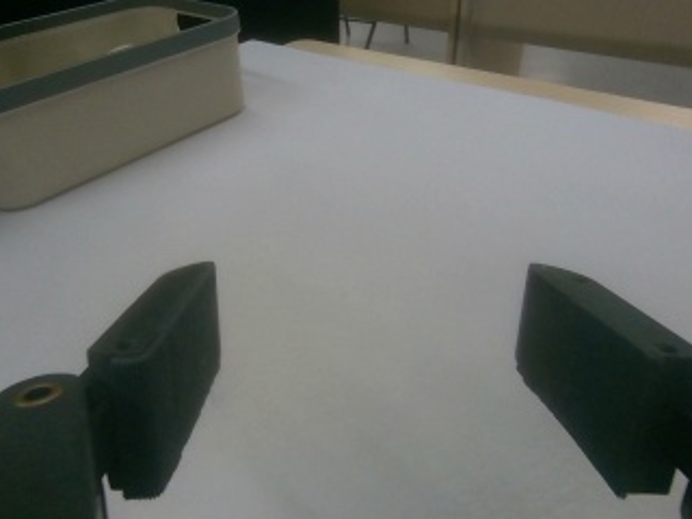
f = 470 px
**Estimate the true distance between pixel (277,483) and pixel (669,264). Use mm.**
246

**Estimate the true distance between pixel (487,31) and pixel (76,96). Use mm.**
987

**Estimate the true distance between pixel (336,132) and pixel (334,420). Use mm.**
289

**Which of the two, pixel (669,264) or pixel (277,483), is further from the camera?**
pixel (669,264)

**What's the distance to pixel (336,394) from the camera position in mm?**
219

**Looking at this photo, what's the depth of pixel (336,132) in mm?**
430

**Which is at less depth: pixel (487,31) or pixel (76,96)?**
pixel (76,96)

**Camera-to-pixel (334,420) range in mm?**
209

